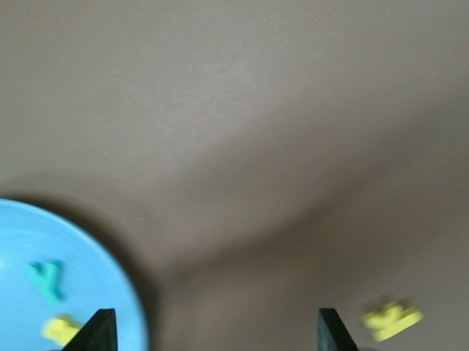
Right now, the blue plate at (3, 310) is 195 millimetres from the gripper tips.
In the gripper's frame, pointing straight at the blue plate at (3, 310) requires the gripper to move down.
